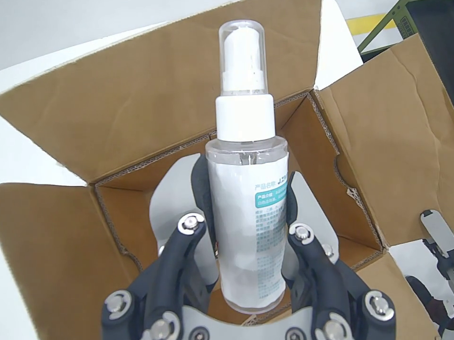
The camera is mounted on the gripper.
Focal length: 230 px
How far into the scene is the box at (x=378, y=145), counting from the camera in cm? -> 28
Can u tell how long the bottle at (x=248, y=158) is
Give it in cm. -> 15
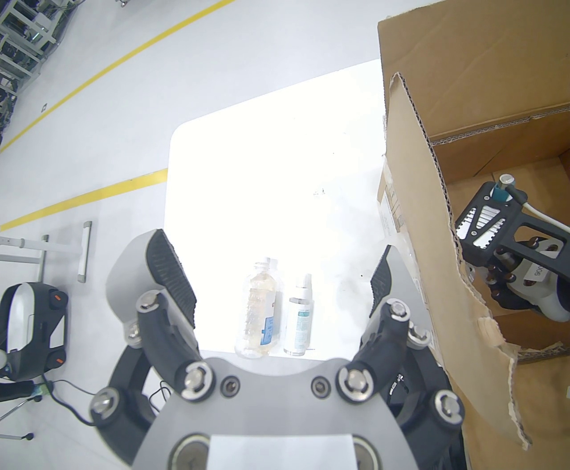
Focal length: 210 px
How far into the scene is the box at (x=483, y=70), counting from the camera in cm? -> 18
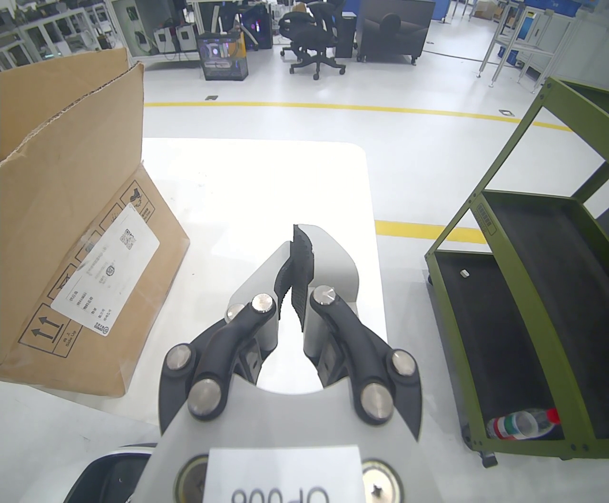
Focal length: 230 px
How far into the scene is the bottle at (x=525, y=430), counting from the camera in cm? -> 46
